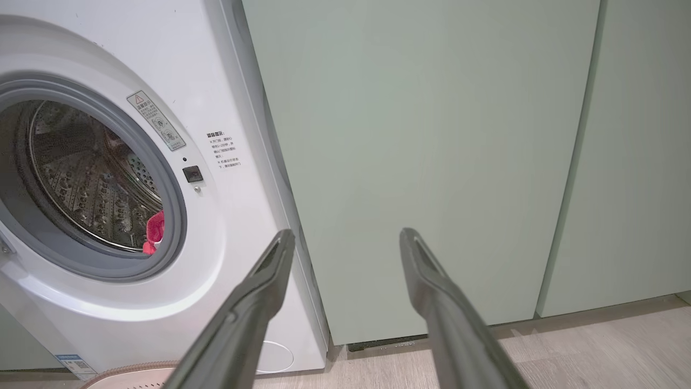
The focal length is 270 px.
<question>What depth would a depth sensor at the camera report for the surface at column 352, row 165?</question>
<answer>383 mm.</answer>
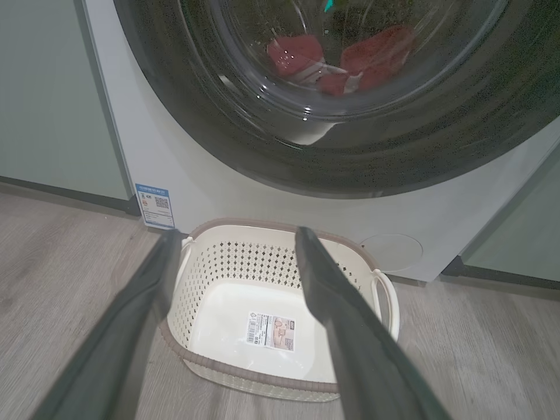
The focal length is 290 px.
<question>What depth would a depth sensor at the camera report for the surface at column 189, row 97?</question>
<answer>375 mm.</answer>
